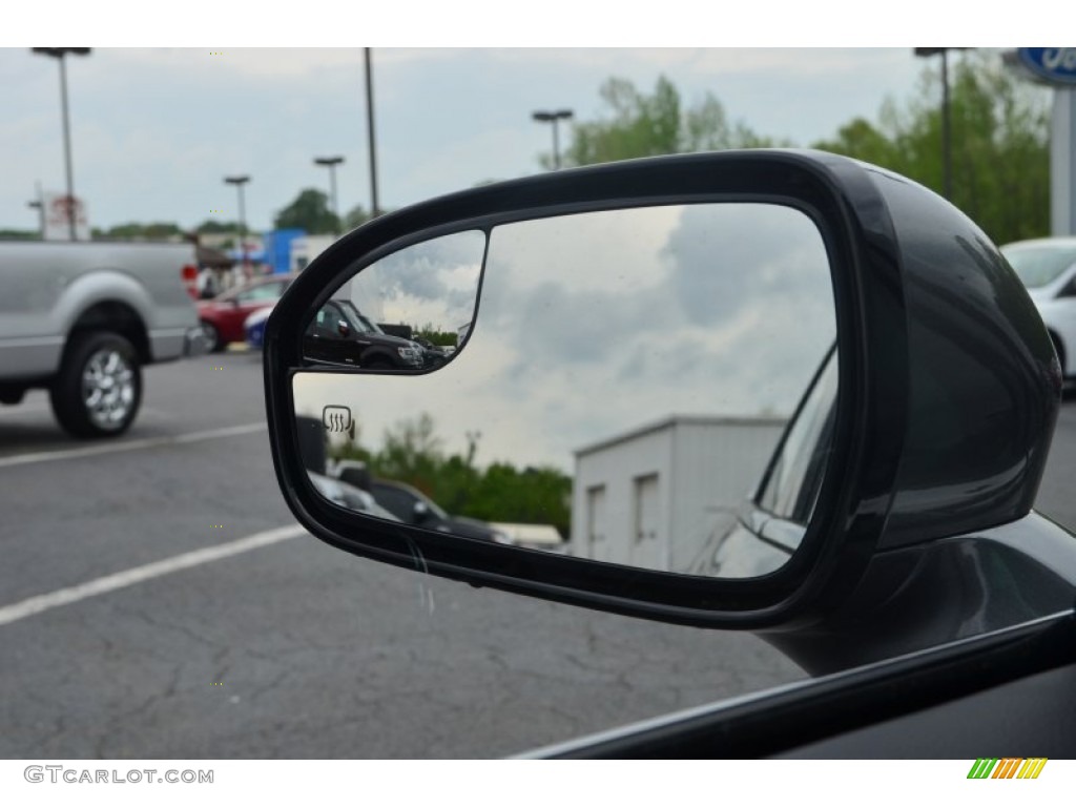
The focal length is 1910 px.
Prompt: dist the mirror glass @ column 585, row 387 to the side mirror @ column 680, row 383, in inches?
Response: 1.3 inches

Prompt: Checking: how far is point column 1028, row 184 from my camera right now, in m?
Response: 0.737 metres

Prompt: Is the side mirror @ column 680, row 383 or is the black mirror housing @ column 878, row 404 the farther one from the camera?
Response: The side mirror

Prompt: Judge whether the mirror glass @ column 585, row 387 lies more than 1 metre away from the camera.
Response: No

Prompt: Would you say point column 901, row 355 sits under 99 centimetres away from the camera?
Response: Yes

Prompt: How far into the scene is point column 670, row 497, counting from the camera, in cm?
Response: 64.3 centimetres

